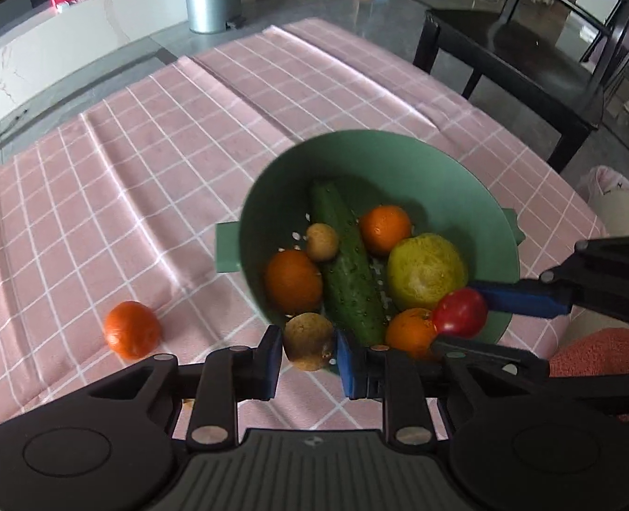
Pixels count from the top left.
| nearest to cam (the green bowl located at column 404, row 151|the surface at column 516, row 261) | The surface at column 516, row 261. |
| range the green bowl located at column 404, row 151 to the orange located at column 132, row 330 | 9.9 inches. |
| camera-to-surface at column 232, row 392 distance | 3.1 inches. |
| the orange located at column 132, row 330 vs the kiwi located at column 307, row 346 closest | The kiwi. |
| real distance the kiwi located at column 307, row 346 to the surface at column 224, row 376 | 2.3 inches. |
| camera depth of the surface at column 97, row 317 | 9.8 inches. |
| viewer distance to the surface at column 99, row 375 | 8.9 inches. |
